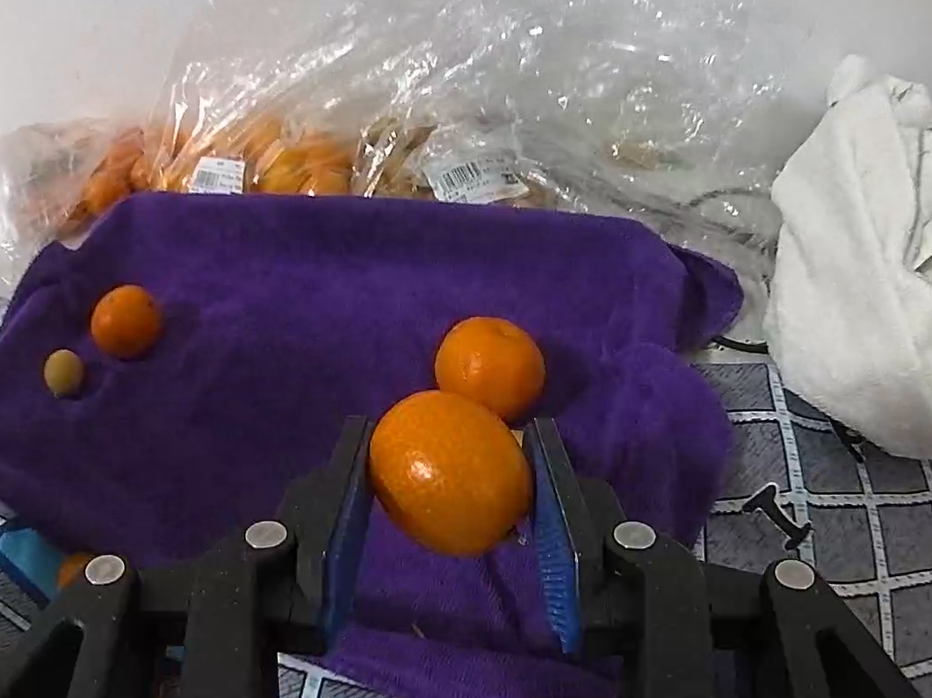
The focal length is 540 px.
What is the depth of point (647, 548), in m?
0.07
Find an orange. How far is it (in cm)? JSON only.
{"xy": [451, 476], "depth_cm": 9.7}
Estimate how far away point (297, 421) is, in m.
0.22
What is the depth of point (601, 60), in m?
0.30
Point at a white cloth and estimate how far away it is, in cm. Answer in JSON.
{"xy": [880, 329], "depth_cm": 16.0}
